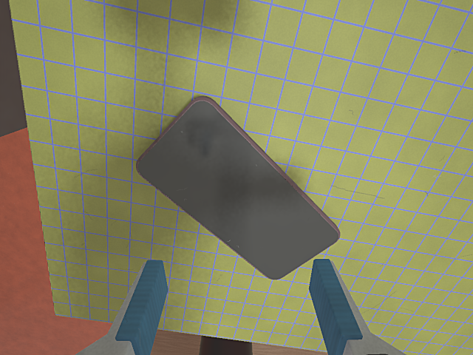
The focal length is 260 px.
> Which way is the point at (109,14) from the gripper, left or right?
Left.
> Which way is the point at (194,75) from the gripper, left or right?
Left.
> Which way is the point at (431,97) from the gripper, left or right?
Right.
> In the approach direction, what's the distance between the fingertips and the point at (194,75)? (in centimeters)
About 9.0 centimeters.
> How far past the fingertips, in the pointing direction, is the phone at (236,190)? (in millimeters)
About 80 millimeters.
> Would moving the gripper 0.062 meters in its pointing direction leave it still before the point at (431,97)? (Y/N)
Y.
